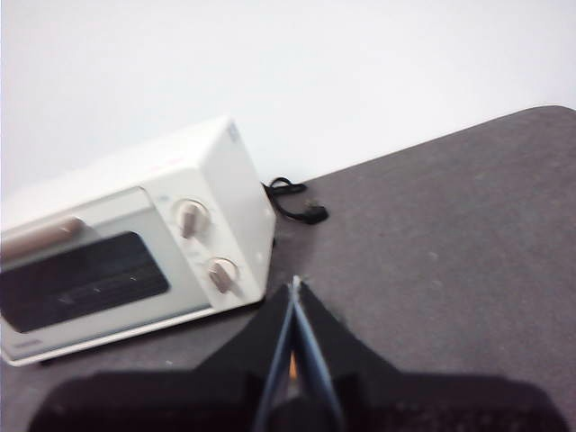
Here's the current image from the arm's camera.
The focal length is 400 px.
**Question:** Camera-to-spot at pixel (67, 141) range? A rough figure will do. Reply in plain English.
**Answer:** The distance from the camera to the spot at pixel (67, 141) is 79 centimetres.

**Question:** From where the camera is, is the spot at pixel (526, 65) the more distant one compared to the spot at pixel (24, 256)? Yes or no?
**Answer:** yes

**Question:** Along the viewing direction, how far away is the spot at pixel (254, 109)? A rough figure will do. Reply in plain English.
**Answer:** The spot at pixel (254, 109) lies at roughly 76 centimetres from the camera.

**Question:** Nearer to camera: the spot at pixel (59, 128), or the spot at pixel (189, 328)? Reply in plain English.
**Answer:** From the camera's viewpoint, the closer of the spot at pixel (59, 128) and the spot at pixel (189, 328) is the spot at pixel (189, 328).

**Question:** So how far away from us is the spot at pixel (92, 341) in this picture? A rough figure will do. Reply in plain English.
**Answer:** The spot at pixel (92, 341) lies at roughly 52 centimetres from the camera.

